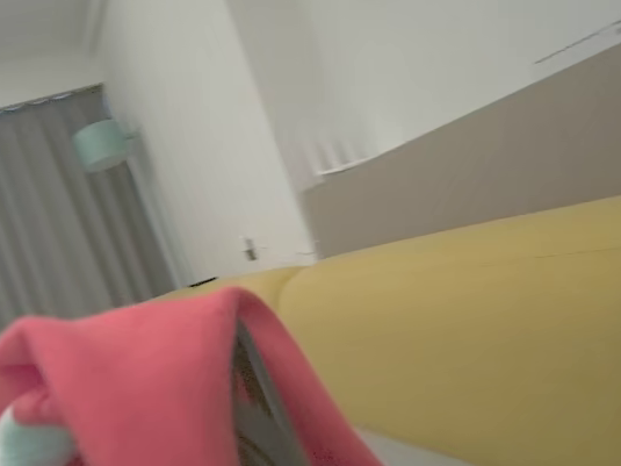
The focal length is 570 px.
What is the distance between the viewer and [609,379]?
0.739 metres

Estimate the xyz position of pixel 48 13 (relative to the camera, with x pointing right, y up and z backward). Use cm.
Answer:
(-145.9, 124.1, -307.3)

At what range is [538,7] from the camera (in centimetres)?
136.4

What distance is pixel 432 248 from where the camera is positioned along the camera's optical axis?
1.091m

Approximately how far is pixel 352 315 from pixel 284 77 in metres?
1.007

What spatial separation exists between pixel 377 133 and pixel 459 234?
0.889 meters

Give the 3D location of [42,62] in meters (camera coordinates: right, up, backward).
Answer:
(-1.672, 1.085, -3.420)

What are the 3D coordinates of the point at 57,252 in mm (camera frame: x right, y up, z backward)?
(-1551, -111, -3303)

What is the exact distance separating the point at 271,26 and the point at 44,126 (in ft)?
6.922

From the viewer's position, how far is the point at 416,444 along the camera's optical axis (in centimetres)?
112.6

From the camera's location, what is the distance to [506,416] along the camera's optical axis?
90.0cm

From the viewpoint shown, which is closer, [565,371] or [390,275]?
[565,371]

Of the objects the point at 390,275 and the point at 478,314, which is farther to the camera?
the point at 390,275

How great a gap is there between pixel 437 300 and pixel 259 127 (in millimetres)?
1147

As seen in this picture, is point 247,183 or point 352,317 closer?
point 352,317

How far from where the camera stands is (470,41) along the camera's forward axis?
5.013ft

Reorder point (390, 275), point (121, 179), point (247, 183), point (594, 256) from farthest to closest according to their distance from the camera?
point (121, 179), point (247, 183), point (390, 275), point (594, 256)

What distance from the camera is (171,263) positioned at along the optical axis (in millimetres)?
3533

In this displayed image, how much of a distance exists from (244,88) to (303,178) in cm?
37.2

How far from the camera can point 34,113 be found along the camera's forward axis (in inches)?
133.77

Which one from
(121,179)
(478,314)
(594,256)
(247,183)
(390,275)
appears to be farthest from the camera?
(121,179)

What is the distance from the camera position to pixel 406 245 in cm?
120.2

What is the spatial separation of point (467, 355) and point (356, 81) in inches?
47.24
